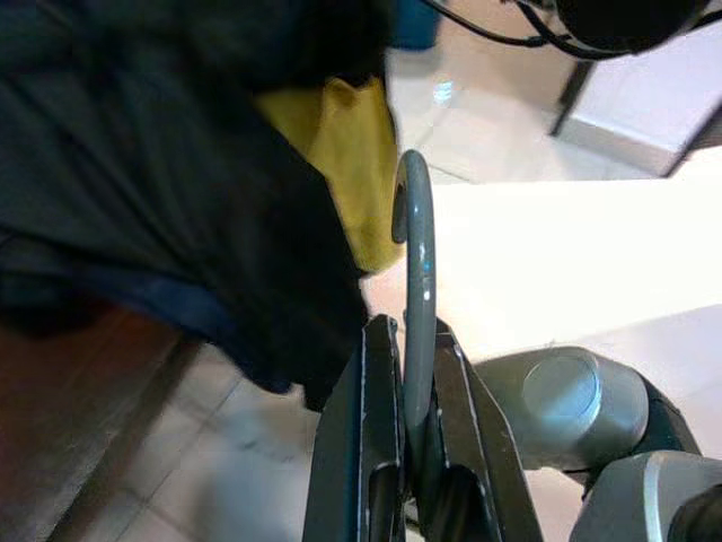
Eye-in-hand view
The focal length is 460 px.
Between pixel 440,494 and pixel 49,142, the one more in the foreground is pixel 440,494.
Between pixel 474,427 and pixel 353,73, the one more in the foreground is pixel 474,427.
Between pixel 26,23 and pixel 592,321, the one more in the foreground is pixel 26,23.
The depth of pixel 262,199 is 0.253m.
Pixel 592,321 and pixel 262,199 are 1.027m apart.
